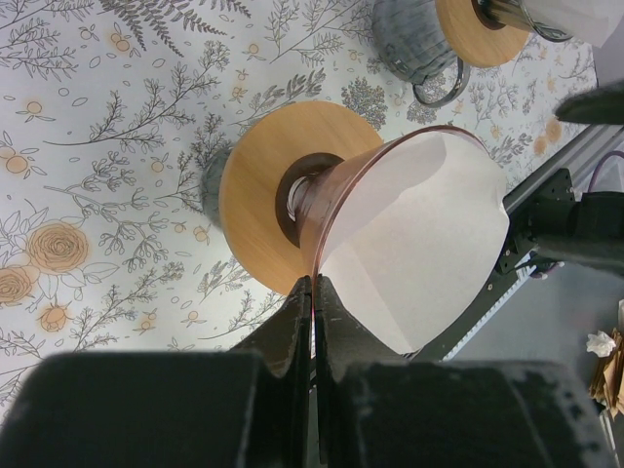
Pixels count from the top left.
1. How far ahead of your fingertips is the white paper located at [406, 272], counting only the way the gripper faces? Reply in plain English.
2.2 cm ahead.
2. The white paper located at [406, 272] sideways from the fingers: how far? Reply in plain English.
From here, 4.4 cm to the right.
